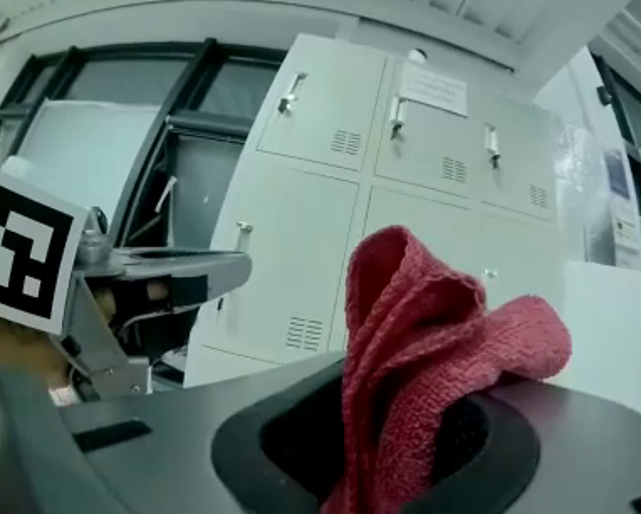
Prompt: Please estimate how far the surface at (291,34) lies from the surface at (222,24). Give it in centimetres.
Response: Straight line: 50.0 cm.

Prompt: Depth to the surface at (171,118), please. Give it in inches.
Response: Depth: 53.0 in.

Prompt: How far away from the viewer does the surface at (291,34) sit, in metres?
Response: Its depth is about 1.313 m.

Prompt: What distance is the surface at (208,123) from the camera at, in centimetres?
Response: Close to 133.4 cm.

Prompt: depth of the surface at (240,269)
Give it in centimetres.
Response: I'd estimate 20.3 cm.

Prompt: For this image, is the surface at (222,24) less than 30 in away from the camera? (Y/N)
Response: N

